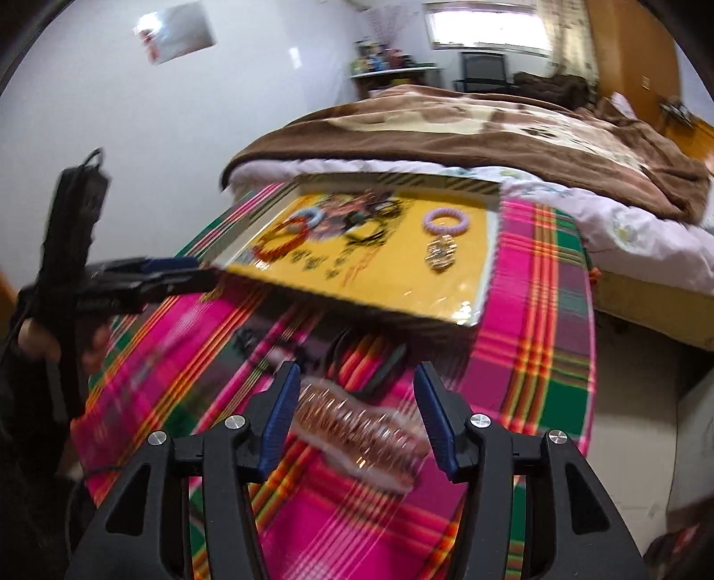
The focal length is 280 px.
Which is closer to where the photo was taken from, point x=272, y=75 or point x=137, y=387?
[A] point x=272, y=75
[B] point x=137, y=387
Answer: [B] point x=137, y=387
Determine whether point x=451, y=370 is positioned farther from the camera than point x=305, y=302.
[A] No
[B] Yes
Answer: [A] No
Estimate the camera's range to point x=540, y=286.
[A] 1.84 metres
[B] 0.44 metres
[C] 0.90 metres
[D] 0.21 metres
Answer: [D] 0.21 metres
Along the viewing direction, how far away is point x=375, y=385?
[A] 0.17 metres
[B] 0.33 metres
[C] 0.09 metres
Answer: [A] 0.17 metres
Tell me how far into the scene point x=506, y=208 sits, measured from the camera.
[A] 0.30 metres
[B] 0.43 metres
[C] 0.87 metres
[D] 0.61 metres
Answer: [A] 0.30 metres
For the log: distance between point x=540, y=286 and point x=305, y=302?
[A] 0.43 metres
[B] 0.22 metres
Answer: [B] 0.22 metres
